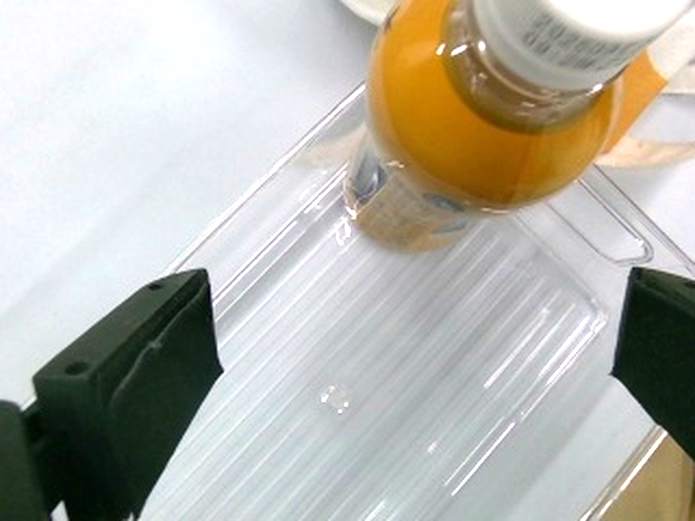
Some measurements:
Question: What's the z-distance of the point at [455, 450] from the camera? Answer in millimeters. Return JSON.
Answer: {"value_mm": 223}

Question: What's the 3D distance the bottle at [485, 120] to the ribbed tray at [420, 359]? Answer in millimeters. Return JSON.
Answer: {"value_mm": 155}

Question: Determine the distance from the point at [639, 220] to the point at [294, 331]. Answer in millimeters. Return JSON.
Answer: {"value_mm": 187}

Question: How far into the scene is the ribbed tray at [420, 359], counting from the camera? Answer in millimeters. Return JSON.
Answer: {"value_mm": 226}

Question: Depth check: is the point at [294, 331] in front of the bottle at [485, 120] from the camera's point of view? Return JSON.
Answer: {"value": false}

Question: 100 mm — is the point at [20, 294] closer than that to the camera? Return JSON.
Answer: {"value": false}

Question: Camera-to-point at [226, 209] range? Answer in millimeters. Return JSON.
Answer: {"value_mm": 228}

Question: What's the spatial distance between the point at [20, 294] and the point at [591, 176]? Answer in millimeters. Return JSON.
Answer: {"value_mm": 283}

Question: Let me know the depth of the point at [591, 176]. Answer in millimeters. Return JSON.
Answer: {"value_mm": 240}

